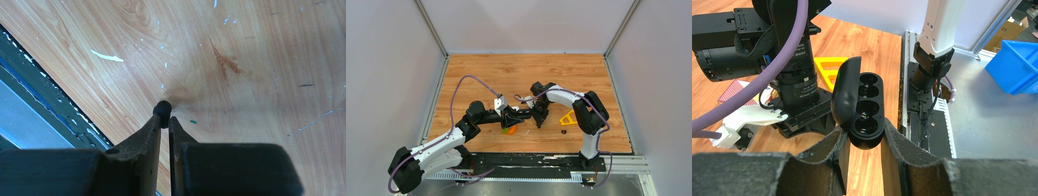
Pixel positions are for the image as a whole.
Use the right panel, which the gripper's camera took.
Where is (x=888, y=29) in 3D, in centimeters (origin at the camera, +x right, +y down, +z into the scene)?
(8.3, -29.3, 73.4)

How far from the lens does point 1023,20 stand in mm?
1565

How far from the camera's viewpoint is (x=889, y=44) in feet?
2.09

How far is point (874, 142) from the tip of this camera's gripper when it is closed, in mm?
39

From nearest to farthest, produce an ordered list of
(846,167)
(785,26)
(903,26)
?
1. (846,167)
2. (785,26)
3. (903,26)

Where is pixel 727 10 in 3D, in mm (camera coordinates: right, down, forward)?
(-463, -295, 574)

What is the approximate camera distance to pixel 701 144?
12.25 inches

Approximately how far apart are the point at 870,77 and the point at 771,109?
174 mm

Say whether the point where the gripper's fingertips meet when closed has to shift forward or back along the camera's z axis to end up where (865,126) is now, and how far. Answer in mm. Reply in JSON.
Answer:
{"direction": "back", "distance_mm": 30}

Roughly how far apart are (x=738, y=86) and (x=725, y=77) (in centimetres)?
21.1

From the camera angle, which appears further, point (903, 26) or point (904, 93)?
point (903, 26)

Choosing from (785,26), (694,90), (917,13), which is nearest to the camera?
(785,26)

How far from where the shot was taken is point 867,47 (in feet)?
1.96

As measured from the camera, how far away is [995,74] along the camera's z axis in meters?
0.62

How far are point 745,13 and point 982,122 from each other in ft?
1.84

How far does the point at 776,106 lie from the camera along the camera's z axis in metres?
0.26

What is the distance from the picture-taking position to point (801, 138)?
1.163ft

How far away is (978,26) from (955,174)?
795 millimetres

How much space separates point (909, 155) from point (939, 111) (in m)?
0.43

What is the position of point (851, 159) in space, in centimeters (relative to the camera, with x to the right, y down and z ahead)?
(-3.4, 11.9, 34.8)

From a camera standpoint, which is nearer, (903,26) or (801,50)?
(801,50)

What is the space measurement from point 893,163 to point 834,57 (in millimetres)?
494

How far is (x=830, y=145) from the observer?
8.6 cm

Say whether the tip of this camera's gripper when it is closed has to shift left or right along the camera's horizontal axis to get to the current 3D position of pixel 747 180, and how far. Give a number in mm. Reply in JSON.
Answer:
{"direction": "left", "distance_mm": 20}

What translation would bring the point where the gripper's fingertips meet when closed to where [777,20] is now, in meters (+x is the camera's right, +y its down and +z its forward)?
(-0.085, -0.093, 0.018)

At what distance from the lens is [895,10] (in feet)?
2.21
